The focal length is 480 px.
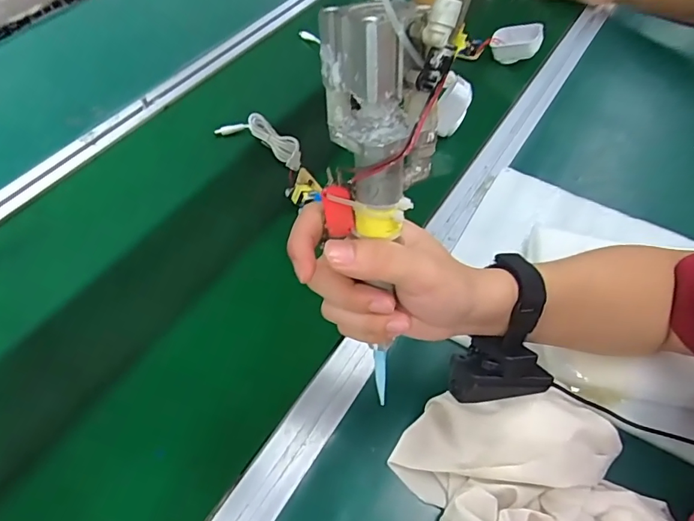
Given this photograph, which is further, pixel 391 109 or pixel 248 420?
pixel 248 420

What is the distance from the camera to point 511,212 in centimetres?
54.3

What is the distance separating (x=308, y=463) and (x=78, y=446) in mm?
221

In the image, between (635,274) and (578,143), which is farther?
(578,143)

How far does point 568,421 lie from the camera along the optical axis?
0.361 meters

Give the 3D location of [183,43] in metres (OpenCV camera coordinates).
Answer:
(-0.343, -0.454, 1.009)

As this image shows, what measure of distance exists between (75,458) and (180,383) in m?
0.108

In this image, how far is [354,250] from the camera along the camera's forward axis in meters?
0.251

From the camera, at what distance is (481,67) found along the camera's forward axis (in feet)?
2.536

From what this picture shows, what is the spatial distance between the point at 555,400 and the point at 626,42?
2.471 feet

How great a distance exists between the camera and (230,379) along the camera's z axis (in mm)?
500

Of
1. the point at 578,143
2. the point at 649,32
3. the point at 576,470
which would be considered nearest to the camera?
the point at 576,470

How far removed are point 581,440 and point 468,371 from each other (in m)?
0.107

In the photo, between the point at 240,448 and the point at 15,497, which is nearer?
the point at 15,497

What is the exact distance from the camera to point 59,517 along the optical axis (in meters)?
0.414

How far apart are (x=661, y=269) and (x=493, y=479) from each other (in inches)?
8.54

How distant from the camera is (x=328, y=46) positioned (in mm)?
209

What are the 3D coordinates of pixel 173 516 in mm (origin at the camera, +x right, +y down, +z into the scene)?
(-164, 241, 454)

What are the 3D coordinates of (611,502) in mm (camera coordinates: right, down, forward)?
(192, 176, 350)

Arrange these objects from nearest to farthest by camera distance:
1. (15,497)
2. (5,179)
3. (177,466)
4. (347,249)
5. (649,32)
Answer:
(347,249)
(15,497)
(177,466)
(5,179)
(649,32)

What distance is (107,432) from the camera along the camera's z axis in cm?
45.6

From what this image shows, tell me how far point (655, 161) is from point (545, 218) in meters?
0.214

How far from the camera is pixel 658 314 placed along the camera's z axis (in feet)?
1.253
